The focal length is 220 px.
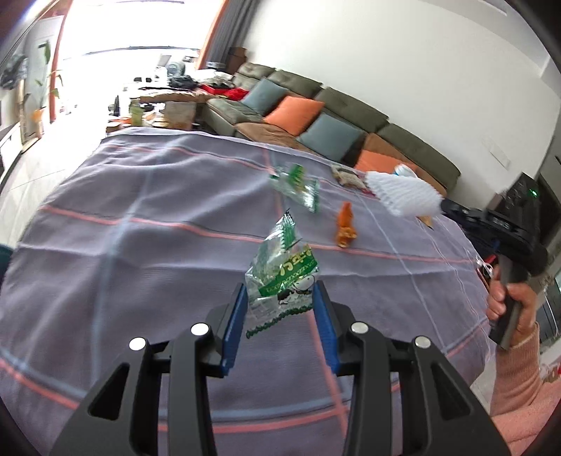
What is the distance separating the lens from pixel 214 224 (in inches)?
7.76

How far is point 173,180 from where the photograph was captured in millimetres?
215

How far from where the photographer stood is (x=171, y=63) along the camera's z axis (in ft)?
8.070

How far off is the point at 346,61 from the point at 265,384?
238.8 cm

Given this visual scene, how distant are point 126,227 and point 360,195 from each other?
14.37 inches

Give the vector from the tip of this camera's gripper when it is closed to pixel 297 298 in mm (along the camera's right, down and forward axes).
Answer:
(9, 2, -13)

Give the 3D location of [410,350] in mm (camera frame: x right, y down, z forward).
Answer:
(49, 45, 62)

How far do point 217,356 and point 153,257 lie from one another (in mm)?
112

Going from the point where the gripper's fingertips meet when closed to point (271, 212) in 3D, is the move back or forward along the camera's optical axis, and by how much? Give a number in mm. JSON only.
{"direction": "forward", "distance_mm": 113}

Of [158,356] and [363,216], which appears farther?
[363,216]

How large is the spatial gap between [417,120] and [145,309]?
1917 mm

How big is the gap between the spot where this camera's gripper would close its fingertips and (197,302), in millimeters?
62

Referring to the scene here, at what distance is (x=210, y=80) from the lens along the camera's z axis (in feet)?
6.943

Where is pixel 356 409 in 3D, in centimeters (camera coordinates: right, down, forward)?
(2.1, 5.0, 4.3)

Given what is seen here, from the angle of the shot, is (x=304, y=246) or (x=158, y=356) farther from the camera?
(x=304, y=246)

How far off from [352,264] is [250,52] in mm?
3623

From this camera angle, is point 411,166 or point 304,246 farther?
point 411,166

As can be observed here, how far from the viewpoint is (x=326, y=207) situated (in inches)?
11.70

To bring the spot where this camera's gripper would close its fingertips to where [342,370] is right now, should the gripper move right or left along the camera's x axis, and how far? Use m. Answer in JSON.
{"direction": "right", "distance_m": 0.022}

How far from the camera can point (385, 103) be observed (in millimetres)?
1445

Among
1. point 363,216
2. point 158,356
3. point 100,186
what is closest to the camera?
point 158,356

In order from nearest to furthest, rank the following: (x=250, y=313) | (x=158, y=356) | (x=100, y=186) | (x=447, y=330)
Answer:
(x=158, y=356), (x=250, y=313), (x=100, y=186), (x=447, y=330)

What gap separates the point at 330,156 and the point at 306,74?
1.314m

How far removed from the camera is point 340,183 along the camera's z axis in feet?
1.243

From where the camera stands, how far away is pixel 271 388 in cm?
11.4

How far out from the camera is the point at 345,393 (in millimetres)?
123

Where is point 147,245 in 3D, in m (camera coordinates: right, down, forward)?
(-0.108, 0.010, 0.149)
